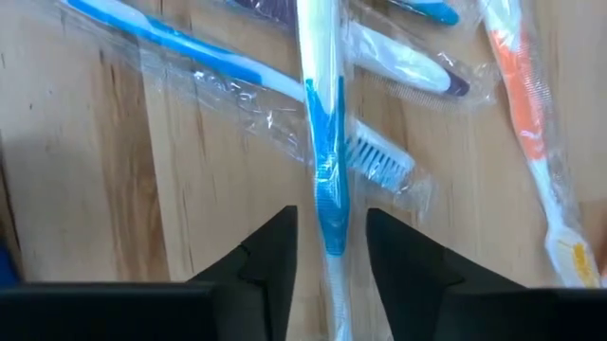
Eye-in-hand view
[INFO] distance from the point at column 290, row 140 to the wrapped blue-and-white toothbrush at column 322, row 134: 0.020 m
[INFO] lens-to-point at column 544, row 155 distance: 0.139 m
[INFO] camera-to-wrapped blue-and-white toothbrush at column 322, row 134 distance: 0.098 m
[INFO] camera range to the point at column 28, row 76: 0.096 m
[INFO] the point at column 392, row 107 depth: 0.123 m
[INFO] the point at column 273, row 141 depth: 0.114 m
